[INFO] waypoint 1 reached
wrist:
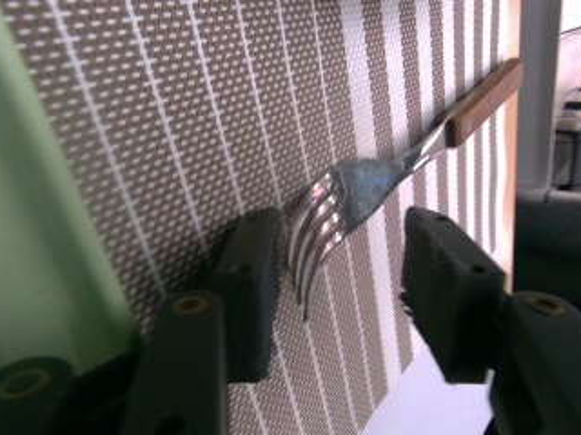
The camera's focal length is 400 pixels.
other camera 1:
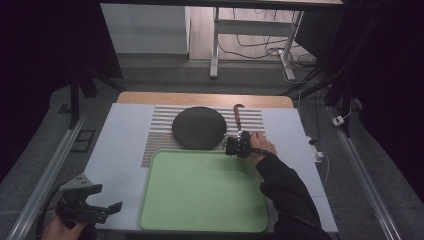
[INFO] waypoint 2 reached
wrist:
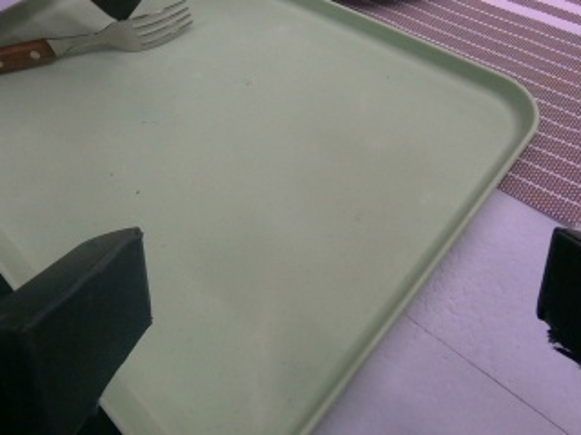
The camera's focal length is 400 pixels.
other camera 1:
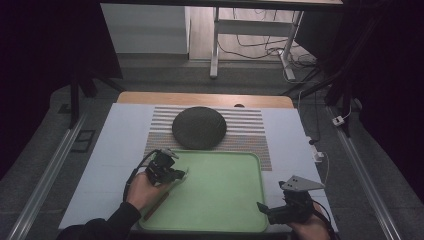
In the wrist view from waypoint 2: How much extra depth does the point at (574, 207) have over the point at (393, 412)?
3.9 cm.
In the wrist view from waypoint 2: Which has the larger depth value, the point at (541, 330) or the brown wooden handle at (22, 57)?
It would be the brown wooden handle at (22, 57).
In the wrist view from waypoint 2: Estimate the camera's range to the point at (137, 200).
The depth is 22.4 cm.
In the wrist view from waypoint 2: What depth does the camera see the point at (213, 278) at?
I'd say 19.4 cm.
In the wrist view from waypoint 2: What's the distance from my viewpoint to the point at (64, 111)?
Estimated at 27.0 cm.
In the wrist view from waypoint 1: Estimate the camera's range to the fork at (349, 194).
That's 12.3 cm.
